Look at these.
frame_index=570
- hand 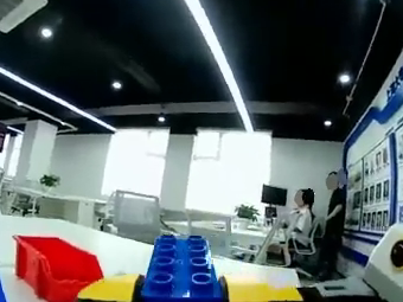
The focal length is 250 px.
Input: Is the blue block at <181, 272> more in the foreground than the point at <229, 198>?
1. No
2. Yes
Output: 2.
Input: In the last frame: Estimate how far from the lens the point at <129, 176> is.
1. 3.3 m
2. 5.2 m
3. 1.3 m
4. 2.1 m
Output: 2.
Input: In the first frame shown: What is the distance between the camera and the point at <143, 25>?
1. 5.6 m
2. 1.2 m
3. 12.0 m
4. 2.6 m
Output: 4.
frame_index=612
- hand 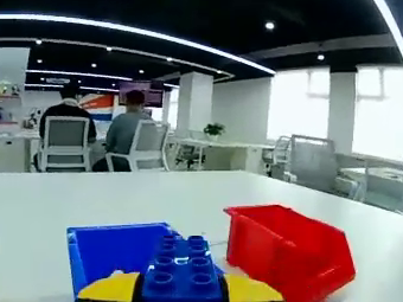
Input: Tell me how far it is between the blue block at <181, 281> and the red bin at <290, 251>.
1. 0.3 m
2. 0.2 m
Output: 2.
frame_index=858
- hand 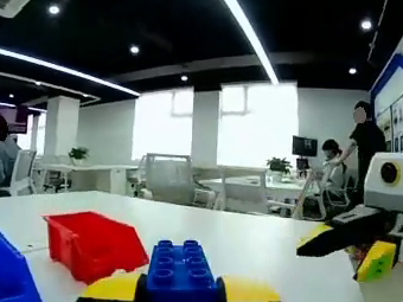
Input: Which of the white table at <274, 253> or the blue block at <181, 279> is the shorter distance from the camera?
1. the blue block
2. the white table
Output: 1.
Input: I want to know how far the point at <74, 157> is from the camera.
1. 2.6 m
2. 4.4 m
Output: 2.
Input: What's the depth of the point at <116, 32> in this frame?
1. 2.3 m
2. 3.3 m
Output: 2.
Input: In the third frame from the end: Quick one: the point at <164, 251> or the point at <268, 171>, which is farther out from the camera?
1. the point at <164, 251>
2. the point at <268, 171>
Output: 2.
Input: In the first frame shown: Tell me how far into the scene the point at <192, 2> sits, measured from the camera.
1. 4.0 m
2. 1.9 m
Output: 2.
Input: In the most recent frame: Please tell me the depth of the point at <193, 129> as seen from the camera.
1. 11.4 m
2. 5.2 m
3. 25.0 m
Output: 2.
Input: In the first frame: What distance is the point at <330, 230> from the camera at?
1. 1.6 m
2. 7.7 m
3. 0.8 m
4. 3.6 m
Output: 4.
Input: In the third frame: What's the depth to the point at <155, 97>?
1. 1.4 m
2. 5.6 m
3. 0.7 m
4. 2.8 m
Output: 2.
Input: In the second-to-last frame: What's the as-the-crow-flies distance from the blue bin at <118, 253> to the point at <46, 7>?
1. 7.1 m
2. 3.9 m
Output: 2.
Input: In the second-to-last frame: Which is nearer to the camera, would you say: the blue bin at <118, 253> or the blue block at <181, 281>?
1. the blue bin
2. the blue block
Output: 2.
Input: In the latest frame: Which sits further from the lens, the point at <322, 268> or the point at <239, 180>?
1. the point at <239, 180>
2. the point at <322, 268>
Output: 1.
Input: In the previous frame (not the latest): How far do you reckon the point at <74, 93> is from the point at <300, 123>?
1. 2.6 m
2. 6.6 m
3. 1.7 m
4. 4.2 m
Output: 4.
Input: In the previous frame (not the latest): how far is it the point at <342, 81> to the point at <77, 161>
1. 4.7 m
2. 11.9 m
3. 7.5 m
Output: 1.
